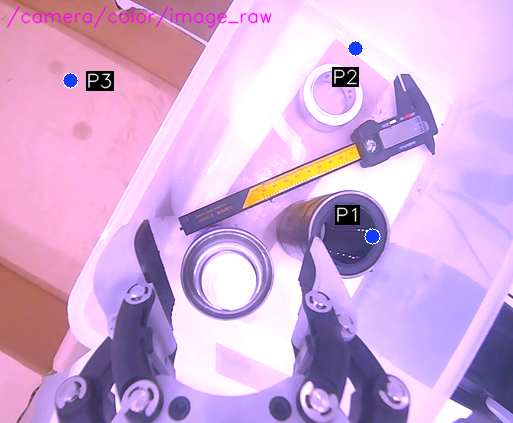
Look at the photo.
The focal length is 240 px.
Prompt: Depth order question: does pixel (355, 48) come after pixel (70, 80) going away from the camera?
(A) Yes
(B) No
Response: A

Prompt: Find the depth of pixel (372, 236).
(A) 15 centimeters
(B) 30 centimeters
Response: A

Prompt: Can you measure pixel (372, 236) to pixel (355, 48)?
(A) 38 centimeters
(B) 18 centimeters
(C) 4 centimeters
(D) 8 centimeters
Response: B

